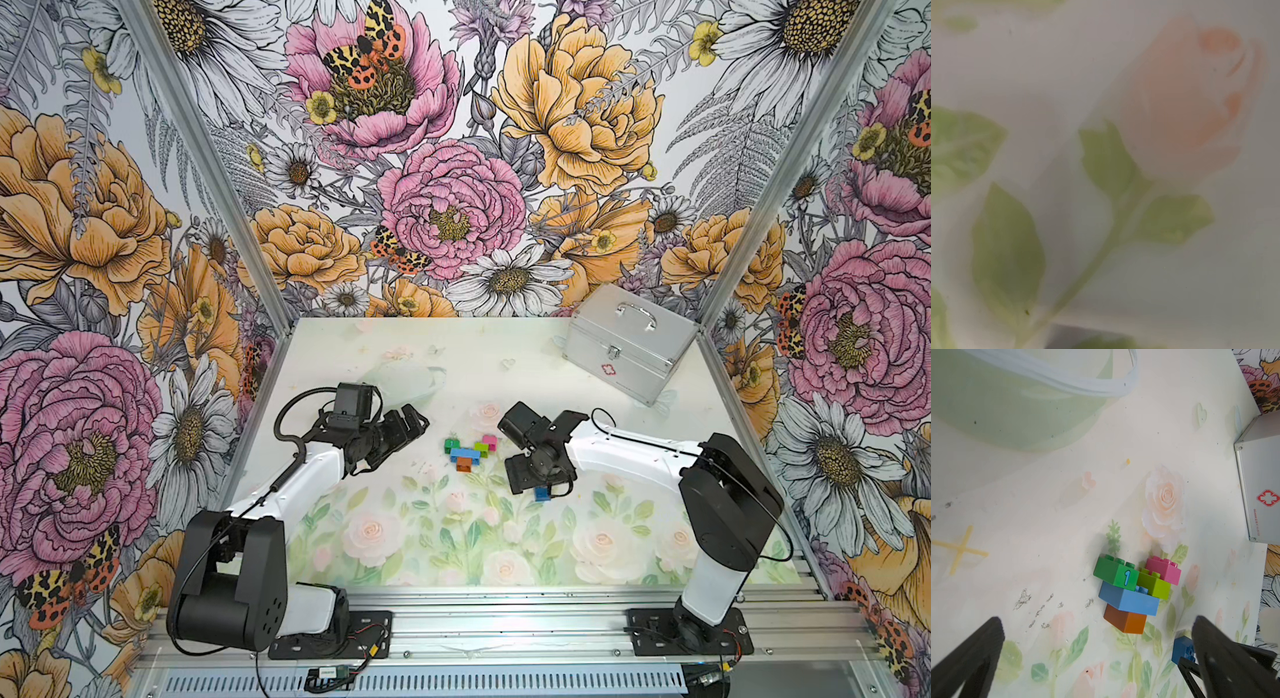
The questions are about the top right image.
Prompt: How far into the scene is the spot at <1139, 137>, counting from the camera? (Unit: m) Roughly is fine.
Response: Around 0.12m

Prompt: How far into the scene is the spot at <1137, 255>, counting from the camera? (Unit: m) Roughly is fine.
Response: Around 0.12m

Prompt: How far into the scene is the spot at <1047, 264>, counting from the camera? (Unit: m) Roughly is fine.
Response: Around 0.12m

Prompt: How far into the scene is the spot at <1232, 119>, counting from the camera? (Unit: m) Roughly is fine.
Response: Around 0.13m

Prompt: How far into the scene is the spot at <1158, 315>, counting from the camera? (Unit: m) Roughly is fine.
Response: Around 0.13m

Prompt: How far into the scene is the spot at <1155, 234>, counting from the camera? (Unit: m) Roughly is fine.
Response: Around 0.12m

